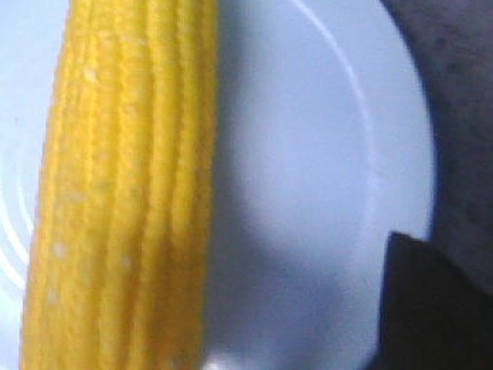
gripper approach distance the corn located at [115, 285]	5.7 cm
gripper approach distance the plate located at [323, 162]	10.2 cm
end effector lateral offset to the plate	Right by 4.8 cm
